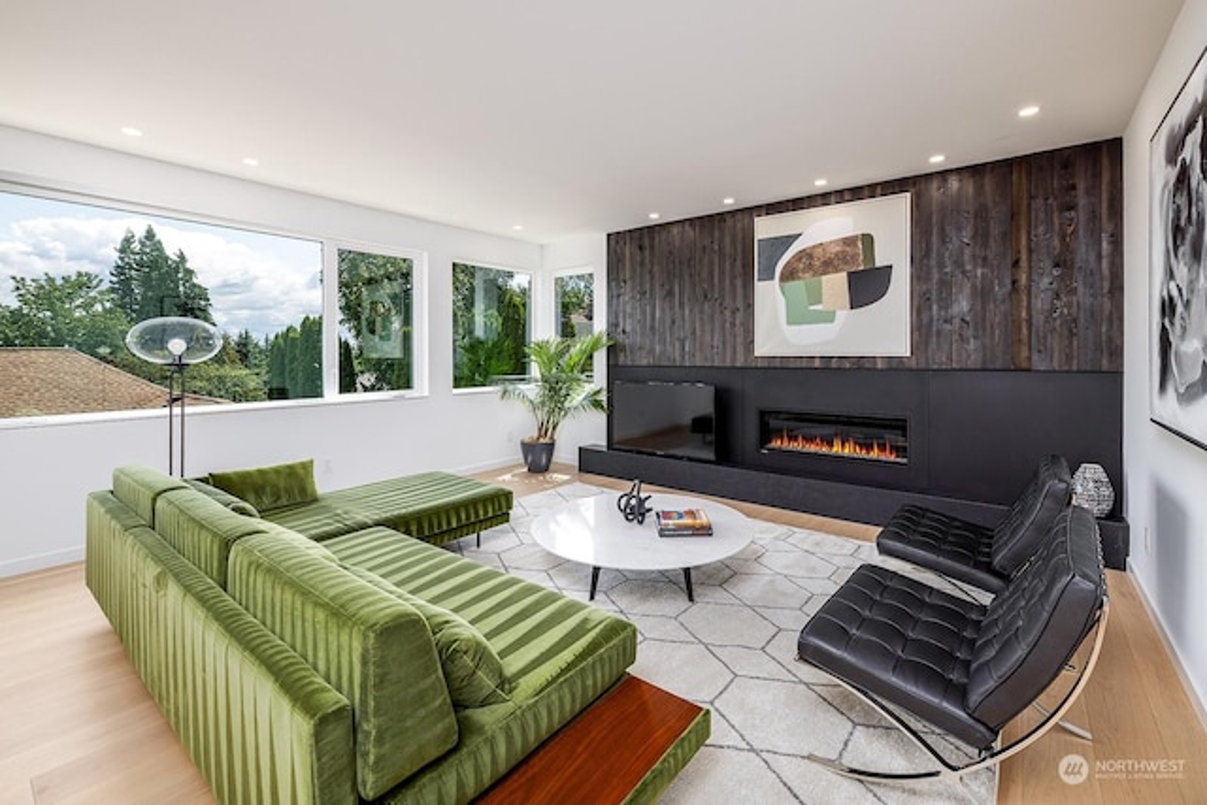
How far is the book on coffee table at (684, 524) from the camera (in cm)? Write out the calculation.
Opposite edges: (656, 524), (711, 523)
Real size ≈ 30.7 cm
Size in pixels = √((711 - 656)² + (524 - 523)²) = 55 px
Focal length ≈ 560 px
Distance from the camera = focal length · real size / size in pixels = 560 · 30.7 / 55 = 312.6 cm
